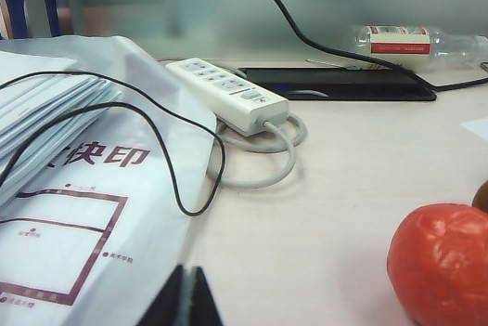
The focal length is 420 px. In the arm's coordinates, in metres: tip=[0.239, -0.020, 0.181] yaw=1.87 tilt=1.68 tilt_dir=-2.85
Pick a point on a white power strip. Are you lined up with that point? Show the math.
White power strip: pixel (228, 94)
Spot straight below the gripper: below the picture
Offset right in the picture ≈ -0.001 m
Offset up in the picture ≈ 0.370 m
Picture right, in the arm's axes = (cos(yaw), sin(yaw)) = (cos(1.87), sin(1.87)) = (-0.295, 0.956)
Picture up, in the arm's axes = (-sin(yaw), cos(yaw)) = (-0.956, -0.295)
Move = offset right × picture right + offset up × picture up = -0.001 × (-0.295, 0.956) + 0.370 × (-0.956, -0.295) = (-0.353, -0.110) m
Target = tip + move = (0.239, -0.020) + (-0.353, -0.110) = (-0.114, -0.130) m
Length of the move = √((-0.353)² + (-0.110)²) = 0.370 m
Lined up (within 0.02 m)? 0.370 ≥ 0.02, so no
